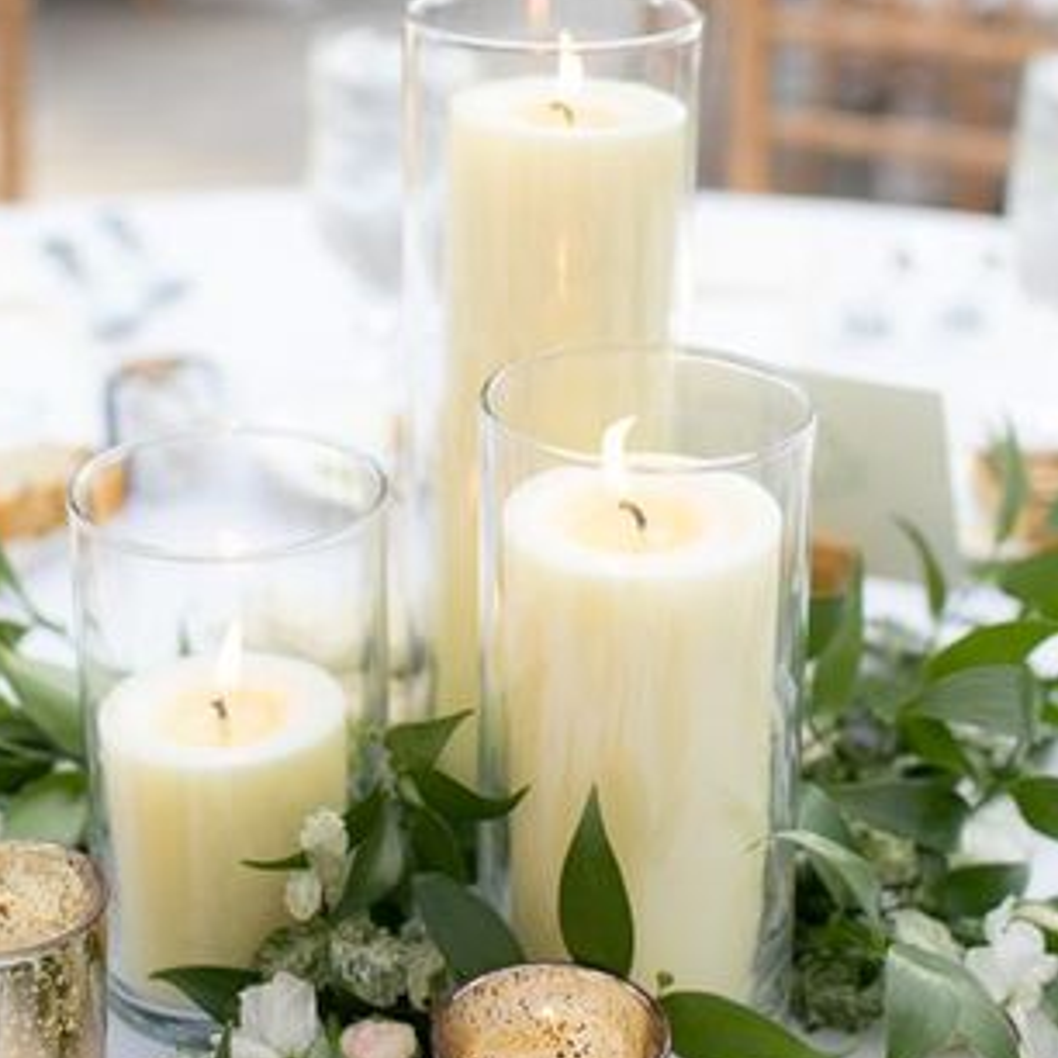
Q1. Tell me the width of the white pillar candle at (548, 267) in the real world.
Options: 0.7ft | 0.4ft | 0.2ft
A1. 0.2ft

